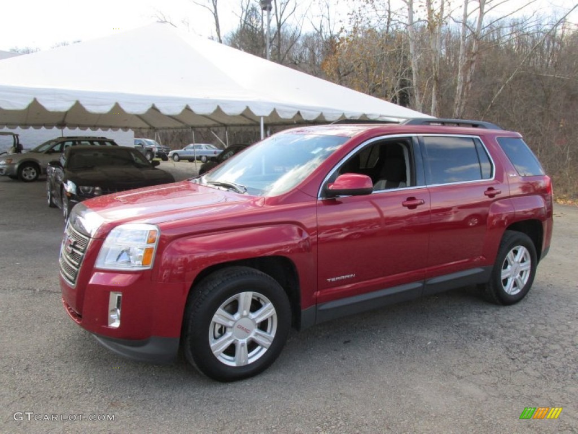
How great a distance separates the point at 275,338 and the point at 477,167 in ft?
8.84

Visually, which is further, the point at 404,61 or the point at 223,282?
the point at 404,61

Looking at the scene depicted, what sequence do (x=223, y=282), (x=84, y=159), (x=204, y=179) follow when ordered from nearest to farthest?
(x=223, y=282), (x=204, y=179), (x=84, y=159)

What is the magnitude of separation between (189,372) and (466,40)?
56.9 ft

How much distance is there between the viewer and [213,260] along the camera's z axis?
2.90m

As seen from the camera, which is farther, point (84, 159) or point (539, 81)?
point (539, 81)

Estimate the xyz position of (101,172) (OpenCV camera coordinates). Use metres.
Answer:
(-3.78, -0.89, 8.92)

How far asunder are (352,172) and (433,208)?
810 millimetres

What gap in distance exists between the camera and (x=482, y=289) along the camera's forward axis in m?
4.71

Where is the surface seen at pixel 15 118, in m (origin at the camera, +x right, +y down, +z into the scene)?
(-9.76, -3.49, 15.80)

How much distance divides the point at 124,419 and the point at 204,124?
14.7 m

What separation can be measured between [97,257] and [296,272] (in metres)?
1.37

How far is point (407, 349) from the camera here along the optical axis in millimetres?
3707

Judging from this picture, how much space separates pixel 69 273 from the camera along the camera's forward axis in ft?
10.4

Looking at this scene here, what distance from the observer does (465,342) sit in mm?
3871

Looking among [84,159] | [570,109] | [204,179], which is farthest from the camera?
[570,109]

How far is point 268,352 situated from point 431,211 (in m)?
1.86

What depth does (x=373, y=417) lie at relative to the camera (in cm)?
278

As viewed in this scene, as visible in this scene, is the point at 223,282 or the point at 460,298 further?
the point at 460,298

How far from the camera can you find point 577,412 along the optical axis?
114 inches

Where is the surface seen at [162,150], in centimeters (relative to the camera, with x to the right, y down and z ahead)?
(-1059, -557, 3719)

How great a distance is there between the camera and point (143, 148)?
34.4 m

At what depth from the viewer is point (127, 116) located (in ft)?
58.8
